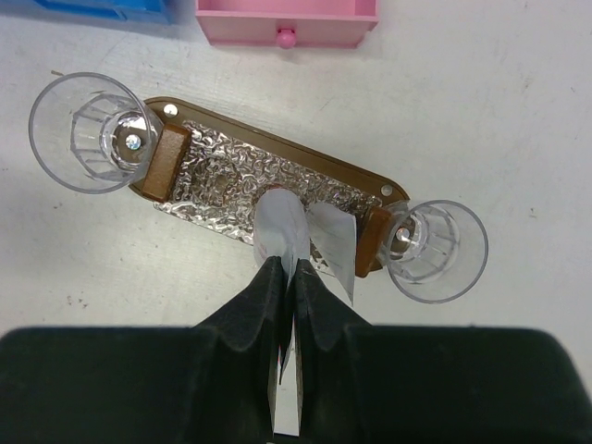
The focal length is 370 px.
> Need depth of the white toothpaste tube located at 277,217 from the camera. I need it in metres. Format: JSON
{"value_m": 0.176}
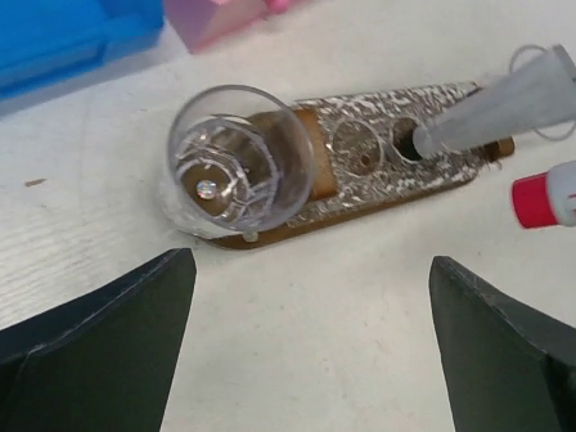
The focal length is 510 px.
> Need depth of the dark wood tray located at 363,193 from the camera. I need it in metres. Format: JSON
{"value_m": 0.333}
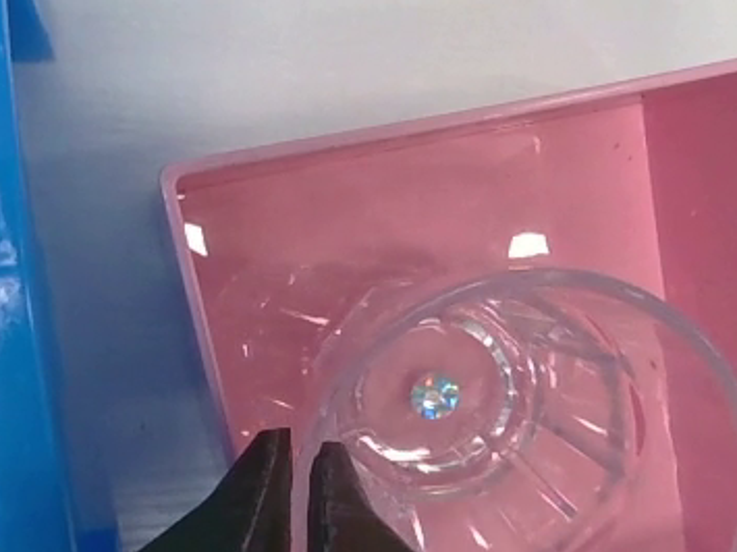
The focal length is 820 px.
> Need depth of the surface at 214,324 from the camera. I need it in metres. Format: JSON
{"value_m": 0.214}
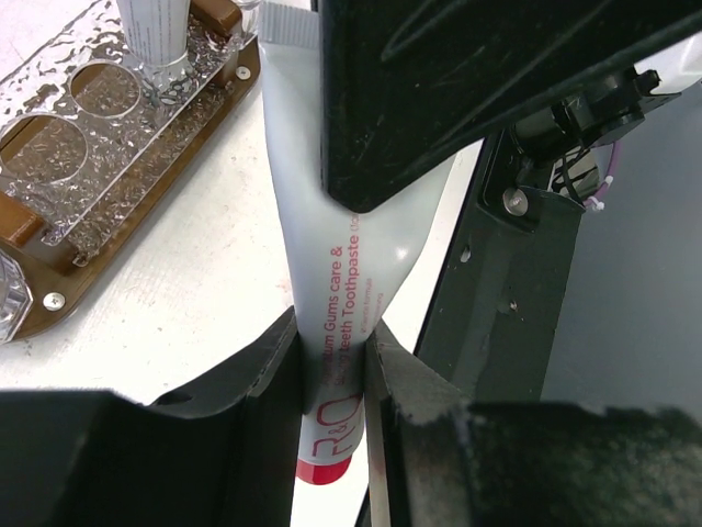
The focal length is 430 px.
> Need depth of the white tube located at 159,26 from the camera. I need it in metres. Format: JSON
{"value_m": 0.228}
